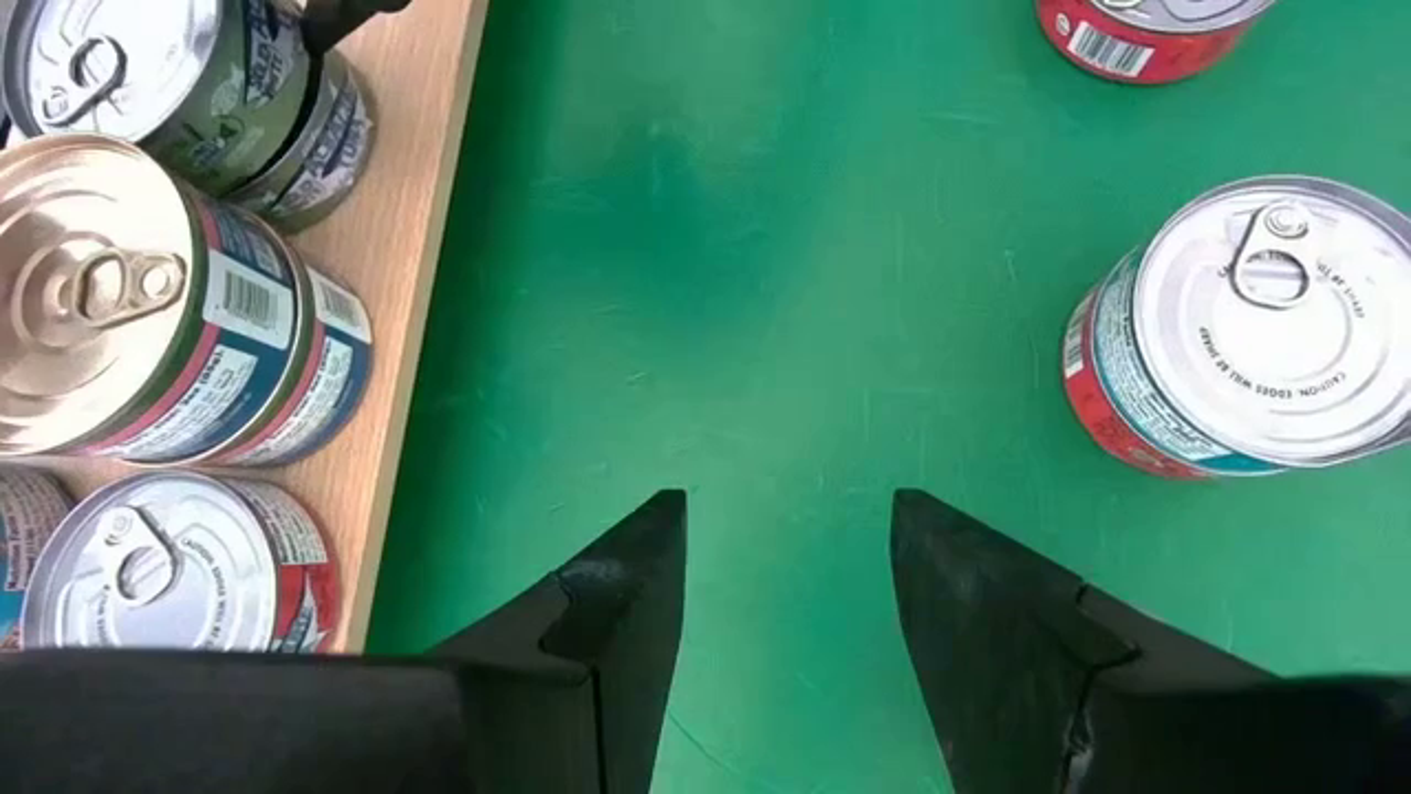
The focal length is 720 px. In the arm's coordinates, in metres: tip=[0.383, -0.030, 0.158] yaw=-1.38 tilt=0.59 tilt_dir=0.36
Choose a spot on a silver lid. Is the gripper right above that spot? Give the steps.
Silver lid: pixel (1275, 265)
Where the gripper would land: (792, 553)
Error right in the picture ~ 0.144 m
Error up in the picture ~ 0.079 m
Picture right, in the arm's axes = (cos(yaw), sin(yaw)) = (cos(-1.38), sin(-1.38)) = (0.190, -0.982)
Picture up, in the arm's axes = (-sin(yaw), cos(yaw)) = (0.982, 0.190)
Move = error right * picture right + error up * picture up = 0.144 * (0.190, -0.982) + 0.079 * (0.982, 0.190) = (0.105, -0.126) m
New position = tip + move = (0.383, -0.030) + (0.105, -0.126) = (0.488, -0.156) m
Distance to move = sqrt(0.105**2 + (-0.126)**2) = 0.164 m
Lined up (within 0.02 m)? 0.164 >= 0.02, so no
